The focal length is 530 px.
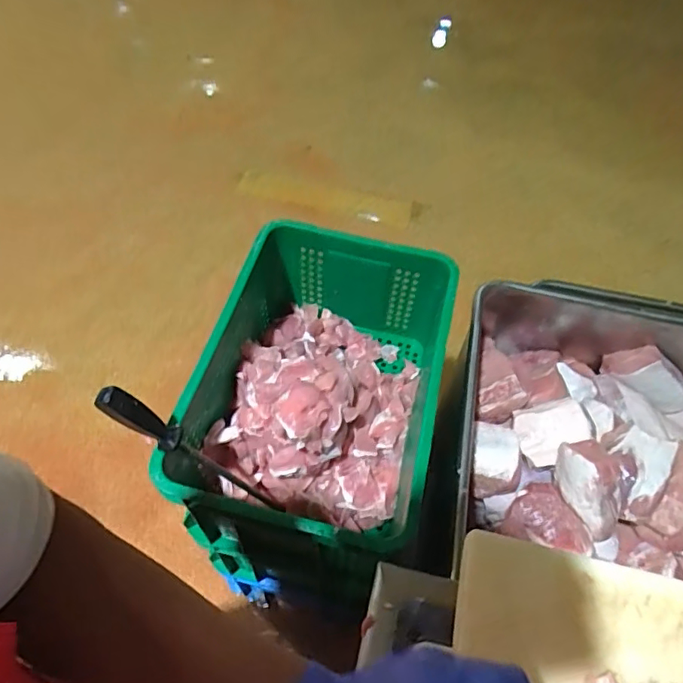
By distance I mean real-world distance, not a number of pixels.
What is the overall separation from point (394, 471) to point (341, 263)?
40.7cm

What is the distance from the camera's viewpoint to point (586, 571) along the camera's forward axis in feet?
1.315

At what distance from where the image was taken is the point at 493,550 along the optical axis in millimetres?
402

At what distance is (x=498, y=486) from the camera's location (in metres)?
0.923

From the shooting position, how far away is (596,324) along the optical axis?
3.618 ft

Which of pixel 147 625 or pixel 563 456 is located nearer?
pixel 147 625

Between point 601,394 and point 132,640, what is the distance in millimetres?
985

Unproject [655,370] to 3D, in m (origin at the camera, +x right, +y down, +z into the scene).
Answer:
(0.625, 0.058, 1.039)

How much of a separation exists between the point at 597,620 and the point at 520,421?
0.613m

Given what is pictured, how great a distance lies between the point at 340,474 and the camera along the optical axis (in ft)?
2.940

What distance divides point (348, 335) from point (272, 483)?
36.5 centimetres

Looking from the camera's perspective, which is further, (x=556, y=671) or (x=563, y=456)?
(x=563, y=456)

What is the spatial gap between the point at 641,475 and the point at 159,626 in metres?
0.829

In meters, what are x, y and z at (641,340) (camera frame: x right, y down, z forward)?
(0.641, -0.002, 1.115)

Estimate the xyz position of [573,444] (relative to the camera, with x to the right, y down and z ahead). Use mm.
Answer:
(405, 180, 912)

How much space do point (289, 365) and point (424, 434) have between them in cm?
28.1

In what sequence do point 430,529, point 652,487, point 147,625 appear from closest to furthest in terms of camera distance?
1. point 147,625
2. point 652,487
3. point 430,529

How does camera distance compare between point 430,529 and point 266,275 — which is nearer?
point 266,275

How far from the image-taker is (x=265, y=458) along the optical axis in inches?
36.13

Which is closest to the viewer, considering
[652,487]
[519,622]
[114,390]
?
[519,622]

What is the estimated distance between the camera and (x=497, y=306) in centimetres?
111.9

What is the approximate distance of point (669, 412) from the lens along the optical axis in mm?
1086

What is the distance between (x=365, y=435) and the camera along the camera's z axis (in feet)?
2.990
